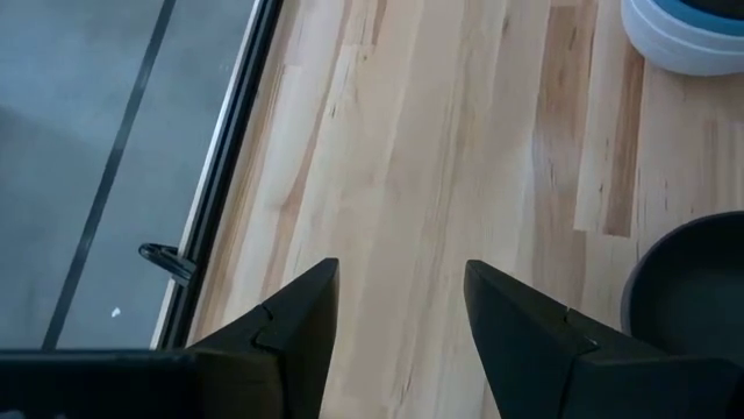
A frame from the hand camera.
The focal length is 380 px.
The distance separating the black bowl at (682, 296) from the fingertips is 275 mm.
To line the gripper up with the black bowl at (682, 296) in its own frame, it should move 216 mm right and 95 mm down.
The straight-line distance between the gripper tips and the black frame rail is 358 mm.
